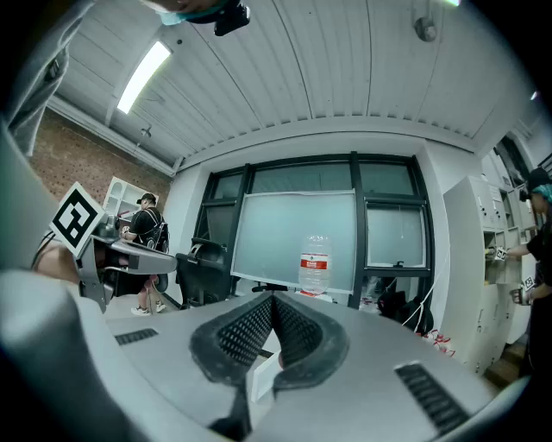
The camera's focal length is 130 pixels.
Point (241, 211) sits 78.4 inches from the camera.
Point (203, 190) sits 92.5 inches from the camera.
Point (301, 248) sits 61.0 inches from the camera.
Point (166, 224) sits 50.2 inches from the camera.
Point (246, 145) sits 71.2 inches from the camera.
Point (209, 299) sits 32.4 inches from the camera.
